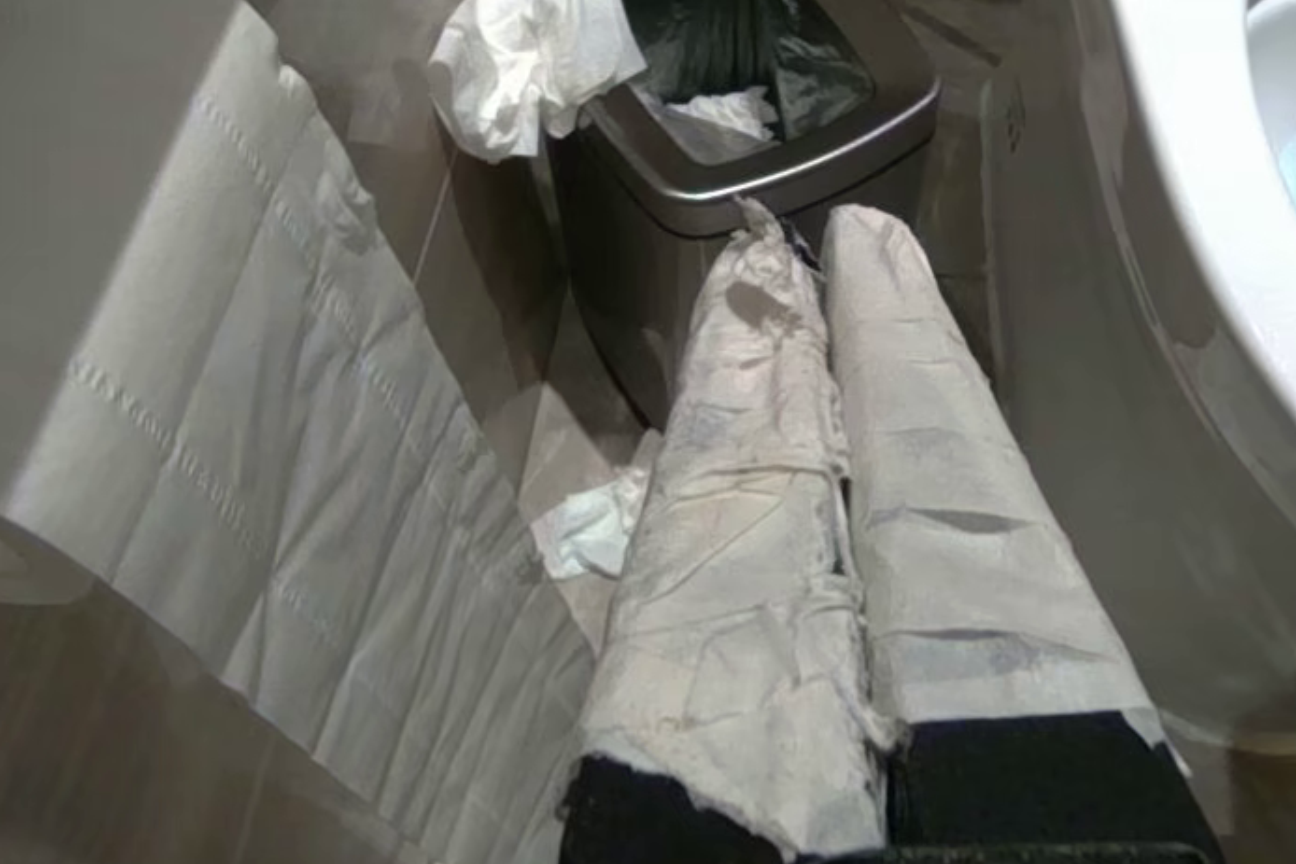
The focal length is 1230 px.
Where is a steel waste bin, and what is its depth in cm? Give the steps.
Pixel: (639, 211)
Endpoints: (556, 210), (897, 9)
Size in pixels = sqrt((897 - 556)**2 + (210 - 9)**2) = 396 px
True size ~ 22.4 cm
Depth = focal length * true size / size in pixels = 1230 * 22.4 / 396 = 69.6 cm
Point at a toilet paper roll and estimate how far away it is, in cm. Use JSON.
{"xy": [6, 249], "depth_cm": 18.5}
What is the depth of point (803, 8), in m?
0.70
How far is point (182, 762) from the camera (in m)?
0.42
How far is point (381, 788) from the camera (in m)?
0.34
